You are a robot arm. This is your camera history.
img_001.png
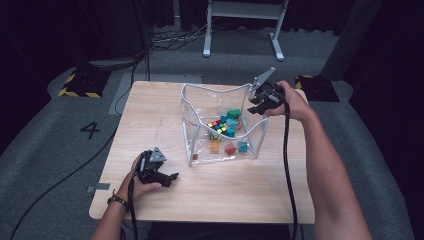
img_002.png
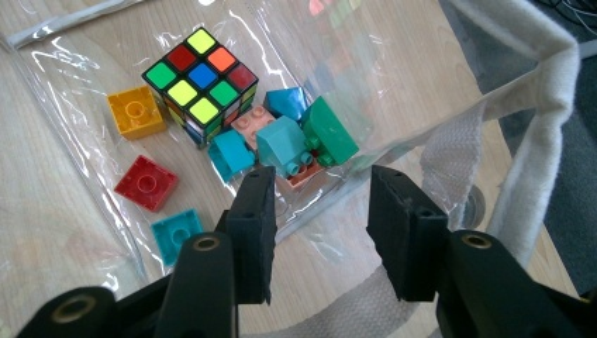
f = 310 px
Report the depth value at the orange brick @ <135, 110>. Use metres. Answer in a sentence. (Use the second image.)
The distance from the camera to the orange brick @ <135, 110> comes out to 0.235 metres.
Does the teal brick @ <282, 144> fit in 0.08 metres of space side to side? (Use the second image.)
Yes
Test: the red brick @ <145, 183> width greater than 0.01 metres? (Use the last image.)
Yes
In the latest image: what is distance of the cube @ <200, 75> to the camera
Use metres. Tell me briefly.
The camera is separated from the cube @ <200, 75> by 0.209 metres.
